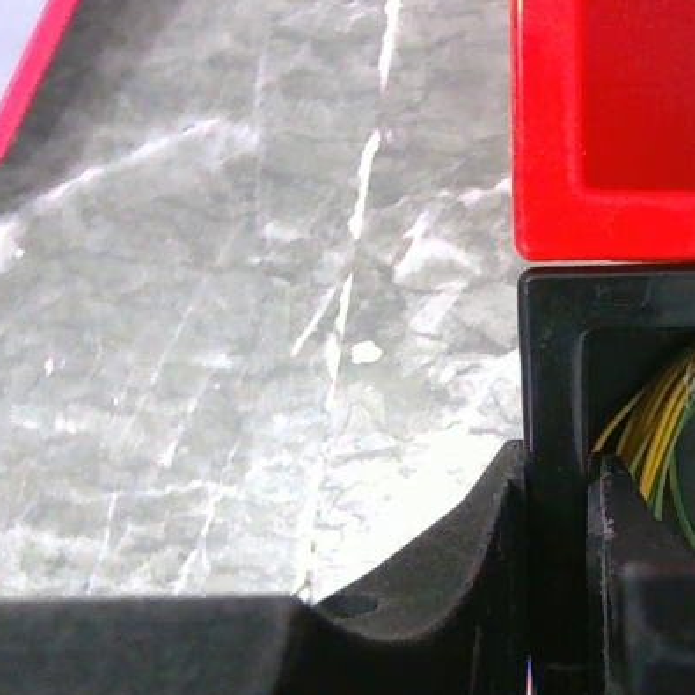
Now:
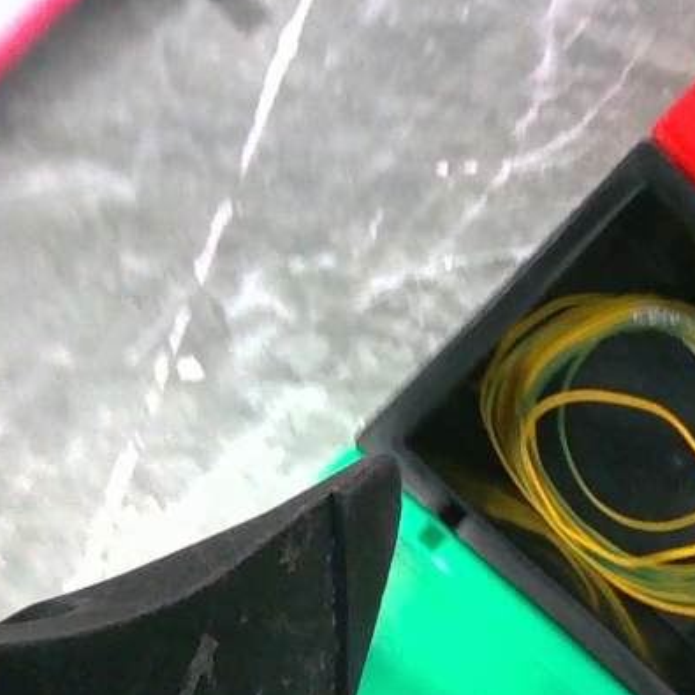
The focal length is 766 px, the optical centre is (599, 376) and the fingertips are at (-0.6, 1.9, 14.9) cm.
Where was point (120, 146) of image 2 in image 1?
[233, 83]
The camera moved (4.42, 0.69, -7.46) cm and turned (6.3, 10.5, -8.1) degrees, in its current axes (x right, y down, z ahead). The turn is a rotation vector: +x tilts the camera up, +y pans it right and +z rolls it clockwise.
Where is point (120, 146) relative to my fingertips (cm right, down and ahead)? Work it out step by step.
In image 1: (233, 83)
Lens distortion: small
Without the rotation = (233, 83) rotated by (-6.3, -10.5, 8.1) degrees = (107, 89)
Shift in y = 89 - 146 = -57 px
Pixels from centre = 89 - 376 = -287 px
Depth = (focal length × move down - pixels from centre × move ahead) / shift = (766 × 0.69 - (-287) × (-7.46)) / (-57) = (528.54 - 2141.02) / (-57) = -1612.48 / (-57) = 28.3 cm
Right of the camera ≈ -18.0 cm
Down from the camera ≈ -8.6 cm
From the fingertips = (right, down, depth) - fingertips = (-18.0, -8.6, 28.3) - (-0.6, 1.9, 14.9) = (-17.4, -10.5, 13.4) cm
Would closing now pinch that exact spot? no
